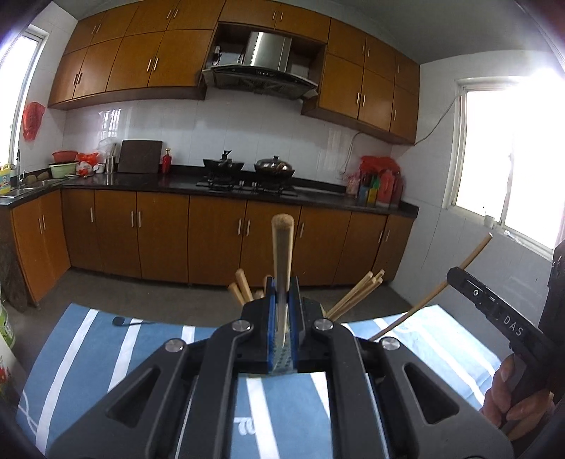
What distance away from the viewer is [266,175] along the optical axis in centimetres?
159.0

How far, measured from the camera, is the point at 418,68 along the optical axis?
148.3 cm

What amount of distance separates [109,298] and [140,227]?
584 mm

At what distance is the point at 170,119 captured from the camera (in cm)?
153.1

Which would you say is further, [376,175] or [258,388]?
[376,175]

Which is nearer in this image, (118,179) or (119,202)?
(119,202)

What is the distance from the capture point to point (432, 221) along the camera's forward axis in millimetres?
1581

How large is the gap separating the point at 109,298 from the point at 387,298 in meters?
2.315

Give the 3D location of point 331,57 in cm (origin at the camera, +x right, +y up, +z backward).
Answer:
(40.3, 141.2, -131.6)

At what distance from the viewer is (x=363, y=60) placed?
1.368 m

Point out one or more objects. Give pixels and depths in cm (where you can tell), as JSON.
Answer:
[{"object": "dark spoon-like utensil", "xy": [119, 321], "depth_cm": 36.6}, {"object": "wooden chopstick", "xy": [283, 247]}]

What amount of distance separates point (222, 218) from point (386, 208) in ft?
4.572

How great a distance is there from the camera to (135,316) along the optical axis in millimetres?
1082

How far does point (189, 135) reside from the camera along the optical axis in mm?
1629

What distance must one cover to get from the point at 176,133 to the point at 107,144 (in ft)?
2.266

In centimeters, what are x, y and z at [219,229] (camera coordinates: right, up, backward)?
(-41.5, 0.5, -139.5)

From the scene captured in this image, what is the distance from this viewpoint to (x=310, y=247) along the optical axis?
1.606m
